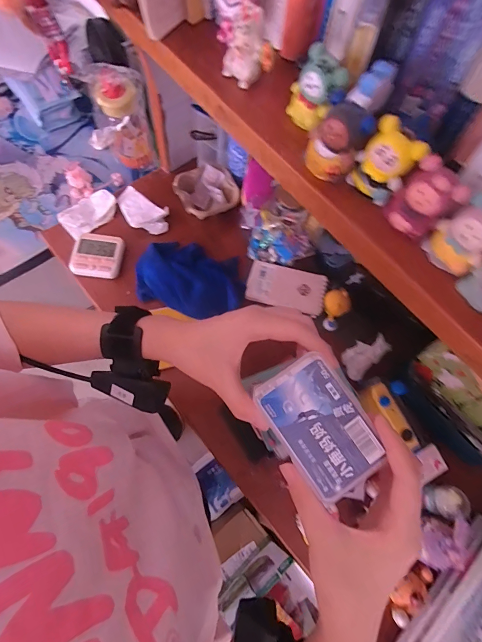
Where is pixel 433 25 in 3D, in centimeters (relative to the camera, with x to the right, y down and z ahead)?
(13.4, -20.7, 23.8)

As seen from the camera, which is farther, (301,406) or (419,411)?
(419,411)

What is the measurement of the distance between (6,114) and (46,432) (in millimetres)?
912

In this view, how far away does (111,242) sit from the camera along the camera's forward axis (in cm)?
60.8

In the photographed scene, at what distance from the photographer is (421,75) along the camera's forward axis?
0.862ft

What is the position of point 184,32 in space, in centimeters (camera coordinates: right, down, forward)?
(-5.3, -27.1, 32.0)

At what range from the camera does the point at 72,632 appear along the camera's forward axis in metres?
0.17

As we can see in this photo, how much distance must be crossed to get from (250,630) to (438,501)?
1.270 ft

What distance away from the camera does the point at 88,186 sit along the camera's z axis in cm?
72.8

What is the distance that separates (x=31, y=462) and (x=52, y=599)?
0.08m

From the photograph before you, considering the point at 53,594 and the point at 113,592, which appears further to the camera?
the point at 113,592

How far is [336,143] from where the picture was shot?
9.65 inches

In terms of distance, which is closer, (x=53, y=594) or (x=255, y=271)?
(x=53, y=594)

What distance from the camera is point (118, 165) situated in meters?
0.76

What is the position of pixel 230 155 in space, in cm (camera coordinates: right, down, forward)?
(-2.0, -30.4, 62.7)

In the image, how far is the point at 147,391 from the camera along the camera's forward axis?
0.31 meters

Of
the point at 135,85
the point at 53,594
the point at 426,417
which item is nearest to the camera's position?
the point at 53,594

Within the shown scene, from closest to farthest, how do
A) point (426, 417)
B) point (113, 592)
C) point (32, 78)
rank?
1. point (113, 592)
2. point (426, 417)
3. point (32, 78)

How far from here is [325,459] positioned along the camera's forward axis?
232 millimetres

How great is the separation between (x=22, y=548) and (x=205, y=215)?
1.854 feet

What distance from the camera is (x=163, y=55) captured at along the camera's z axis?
312 millimetres

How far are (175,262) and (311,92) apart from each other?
0.39m

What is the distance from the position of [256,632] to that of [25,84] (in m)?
1.01
